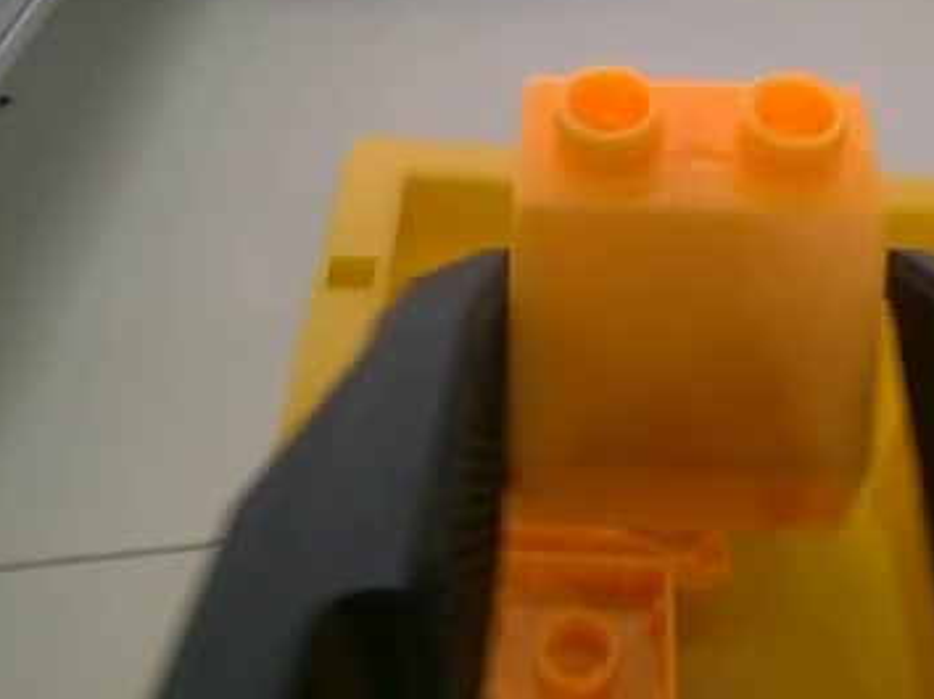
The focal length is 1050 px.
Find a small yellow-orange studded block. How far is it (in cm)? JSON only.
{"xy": [697, 220], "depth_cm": 9.1}
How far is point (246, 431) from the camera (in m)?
0.220
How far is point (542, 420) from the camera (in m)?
0.097
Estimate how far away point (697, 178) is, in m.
0.093
